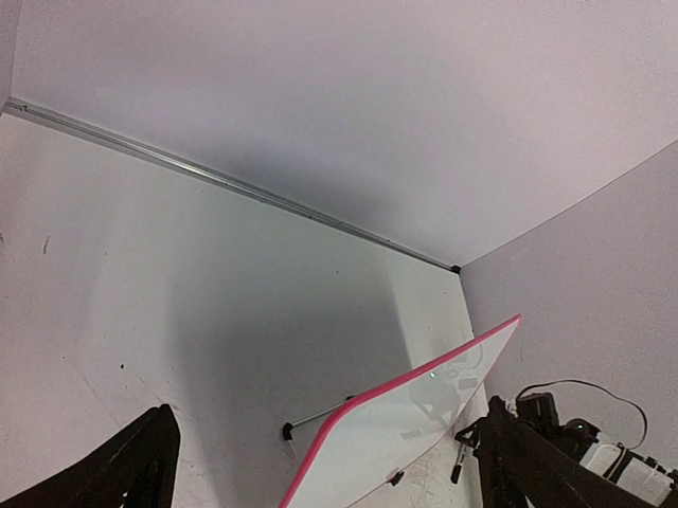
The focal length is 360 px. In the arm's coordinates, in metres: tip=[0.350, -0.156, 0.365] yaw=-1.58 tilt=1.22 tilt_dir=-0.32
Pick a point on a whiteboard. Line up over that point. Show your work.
Whiteboard: pixel (392, 423)
Spot straight below the gripper: (119, 446)
Gap right in the image: about 0.199 m
Gap up in the image: about 0.043 m
Image right, in the arm's axes = (cos(yaw), sin(yaw)) = (cos(-1.58), sin(-1.58)) = (-0.009, -1.000)
Image up, in the arm's axes = (-sin(yaw), cos(yaw)) = (1.000, -0.009)
Move = gap right * image right + gap up * image up = 0.199 * (-0.009, -1.000) + 0.043 * (1.000, -0.009) = (0.041, -0.199) m
Goal = tip + move = (0.350, -0.156) + (0.041, -0.199) = (0.391, -0.355) m
Distance to move = sqrt(0.041^2 + (-0.199)^2) = 0.203 m
Lined up already (within 0.02 m)? 0.203 >= 0.02, so no
